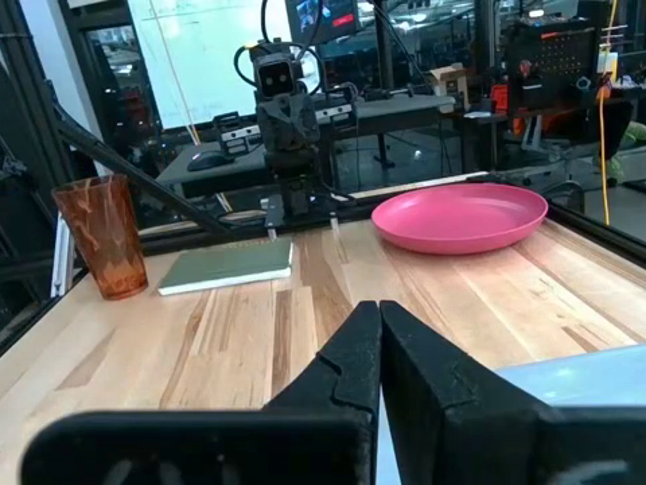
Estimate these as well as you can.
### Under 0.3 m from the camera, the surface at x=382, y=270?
No

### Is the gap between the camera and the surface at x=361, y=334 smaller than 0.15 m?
Yes

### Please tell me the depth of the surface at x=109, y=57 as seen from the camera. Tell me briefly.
Roughly 3.417 m from the viewpoint.

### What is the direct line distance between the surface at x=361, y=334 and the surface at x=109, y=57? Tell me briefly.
I'd say 3.997 m.

